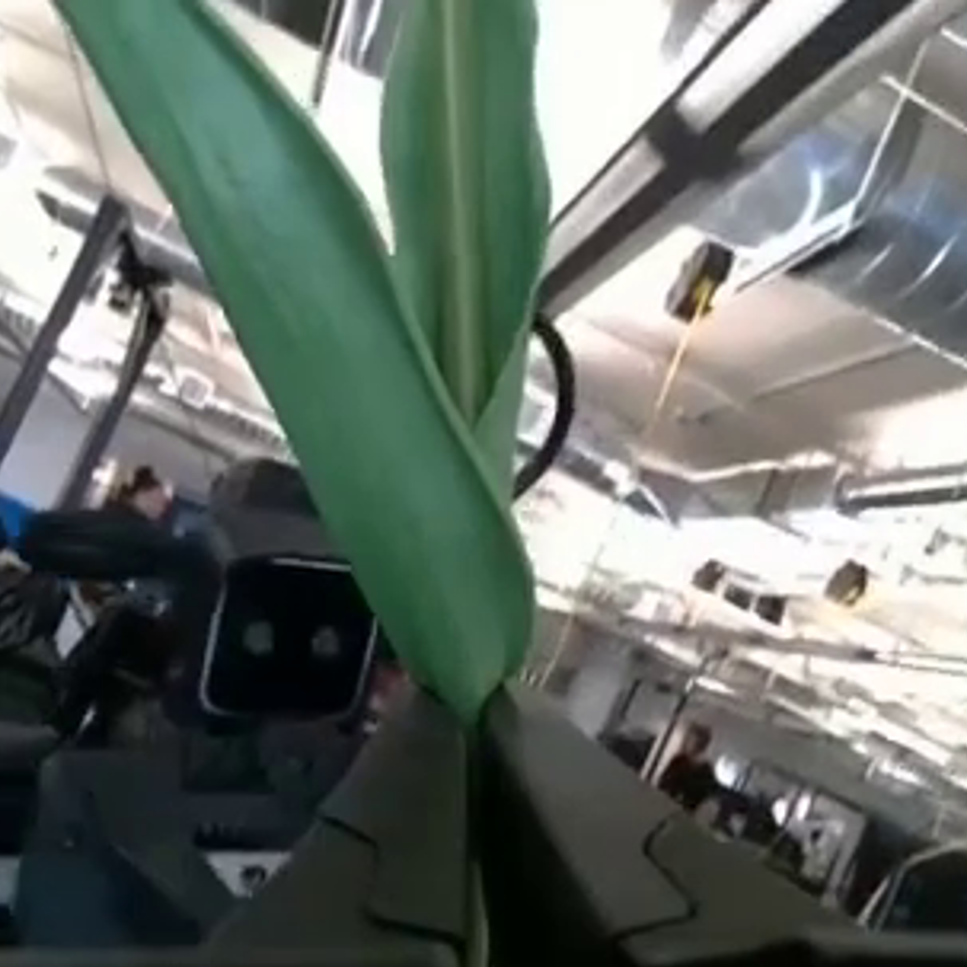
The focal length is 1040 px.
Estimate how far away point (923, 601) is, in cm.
487.0
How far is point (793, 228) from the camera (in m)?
2.457
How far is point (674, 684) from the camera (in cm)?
507.1
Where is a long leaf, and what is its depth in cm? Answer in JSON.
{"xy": [269, 205], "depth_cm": 9.6}
